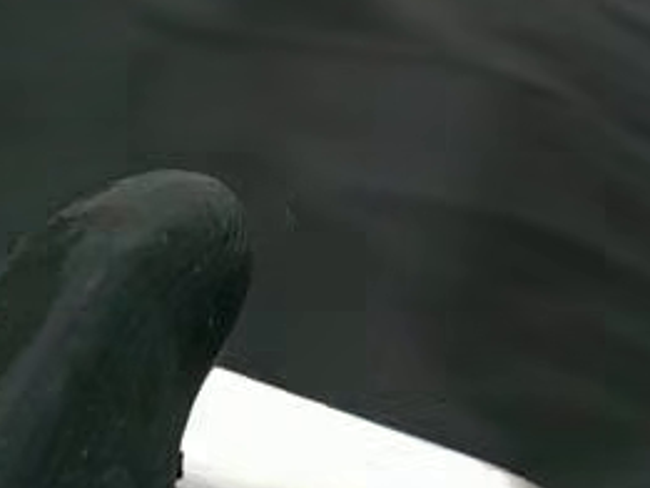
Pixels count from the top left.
> How far back from the lens is the surface at (x=123, y=83) in mm?
349 mm
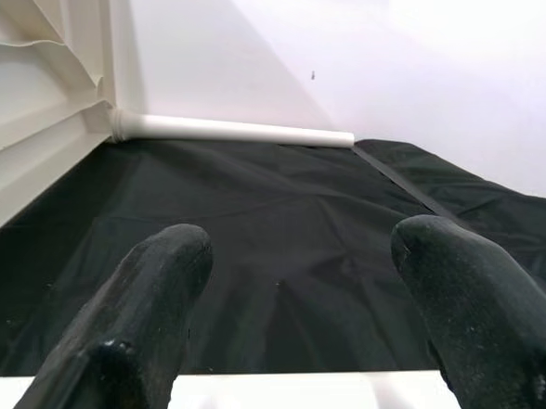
> How far back from the lens is the surface at (x=507, y=236) in mm?
349 mm
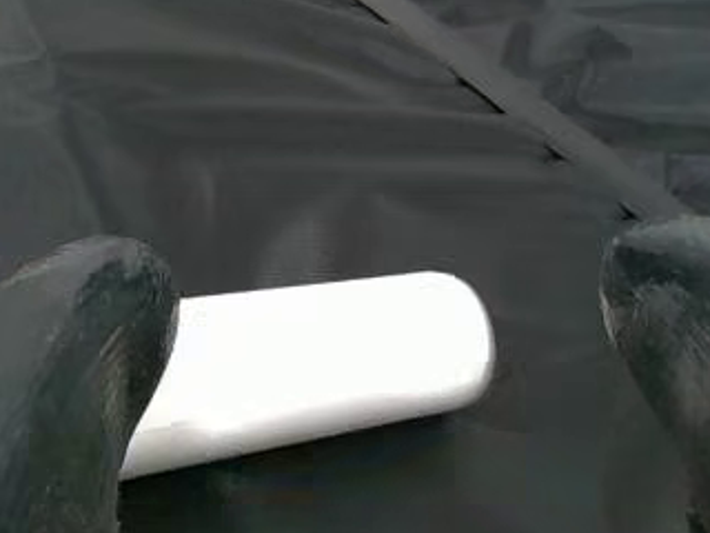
> How far back from the lens is the surface at (x=218, y=45) in mm?
296 mm
